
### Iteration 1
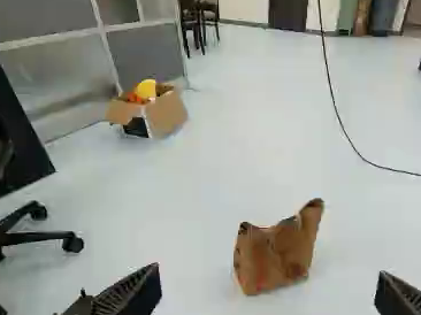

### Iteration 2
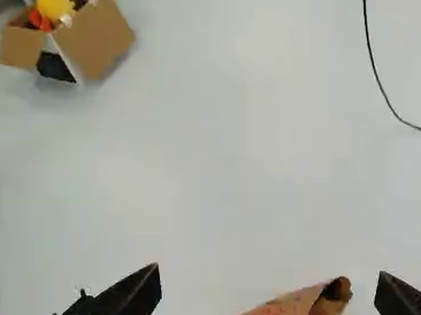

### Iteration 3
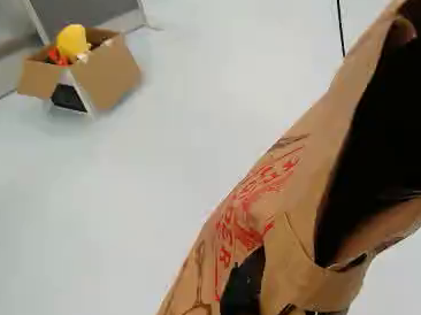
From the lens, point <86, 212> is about 128 centimeters away.
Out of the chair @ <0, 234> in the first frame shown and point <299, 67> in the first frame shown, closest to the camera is the chair @ <0, 234> in the first frame shown.
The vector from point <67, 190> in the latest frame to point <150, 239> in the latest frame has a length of 51 centimeters.
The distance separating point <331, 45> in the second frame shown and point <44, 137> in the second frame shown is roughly 161 centimeters.
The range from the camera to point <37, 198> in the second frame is 126 centimeters.
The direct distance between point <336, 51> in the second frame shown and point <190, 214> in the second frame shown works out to 131 centimeters.
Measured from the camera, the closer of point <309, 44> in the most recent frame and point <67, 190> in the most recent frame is point <67, 190> in the most recent frame.
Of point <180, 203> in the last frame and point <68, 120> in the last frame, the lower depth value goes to point <180, 203> in the last frame.
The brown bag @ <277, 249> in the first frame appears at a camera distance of 98 centimeters.
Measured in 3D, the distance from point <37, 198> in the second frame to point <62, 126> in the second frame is 41 centimeters.
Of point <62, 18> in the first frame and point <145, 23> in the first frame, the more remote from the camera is point <145, 23> in the first frame.
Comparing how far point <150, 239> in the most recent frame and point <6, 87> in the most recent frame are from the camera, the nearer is point <150, 239> in the most recent frame.
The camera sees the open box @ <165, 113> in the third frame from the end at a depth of 234 centimeters.
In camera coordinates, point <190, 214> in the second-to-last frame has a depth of 109 centimeters.
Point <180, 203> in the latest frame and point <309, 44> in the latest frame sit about 183 centimeters from each other.
